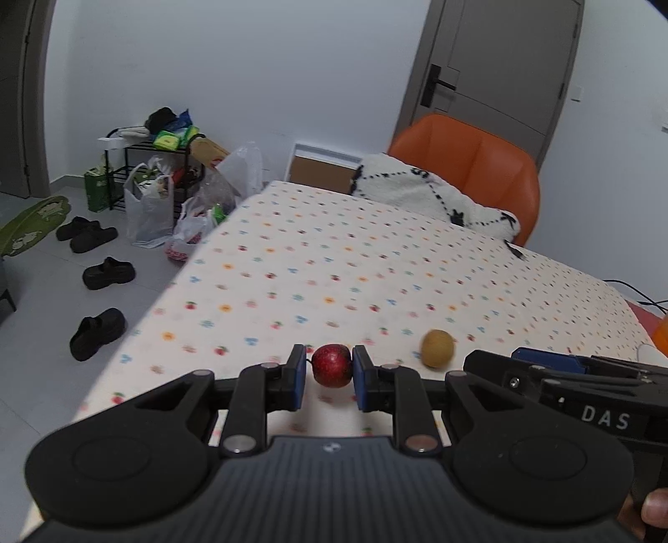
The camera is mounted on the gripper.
The table at (375,267) and the brownish kiwi at (436,348): which is further from the camera?
Answer:
the table
Point (345,141) and the red apple at (331,364): which is further from the camera?
Answer:
point (345,141)
Point (123,384) and point (259,106): which is further from the camera?
Answer:
point (259,106)
Could you estimate how far point (551,256) is from the camera?
Answer:
125.2 cm
In this photo, does point (553,83) lie less than 200 cm from the point the shot was taken from?
Answer:
yes
how far away is point (323,24) from the camera in this shot
Answer:
114.0 cm
camera to point (460,80) distance pls
Answer:
122.8 cm
